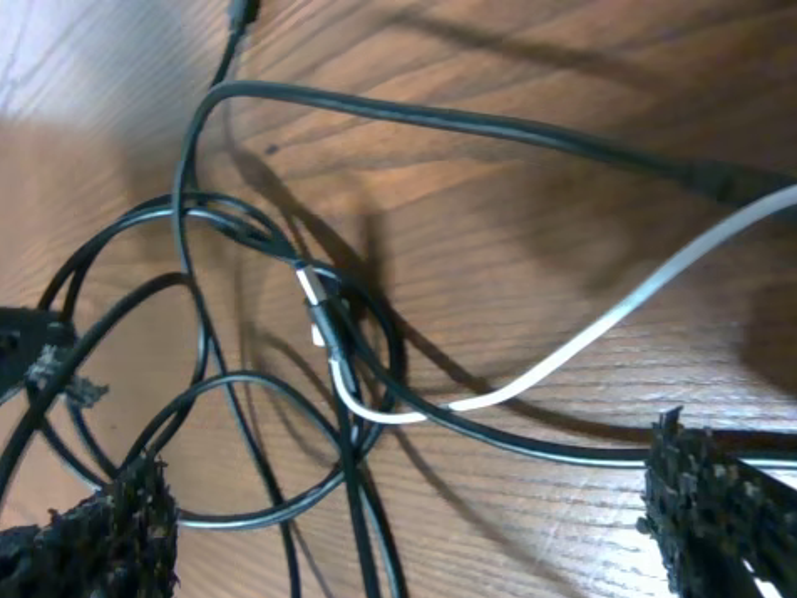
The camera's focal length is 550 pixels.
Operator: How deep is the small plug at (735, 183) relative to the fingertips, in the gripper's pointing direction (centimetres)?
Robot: 4.2 centimetres.
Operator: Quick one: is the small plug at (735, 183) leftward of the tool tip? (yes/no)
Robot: No.
